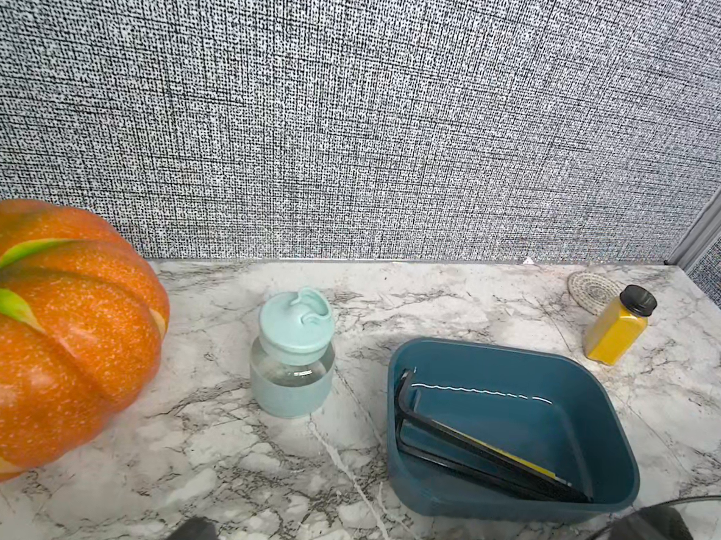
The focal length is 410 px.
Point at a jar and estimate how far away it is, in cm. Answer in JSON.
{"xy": [292, 354], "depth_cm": 34.7}
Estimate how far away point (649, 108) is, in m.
0.600
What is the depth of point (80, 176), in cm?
45.4
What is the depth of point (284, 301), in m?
0.359
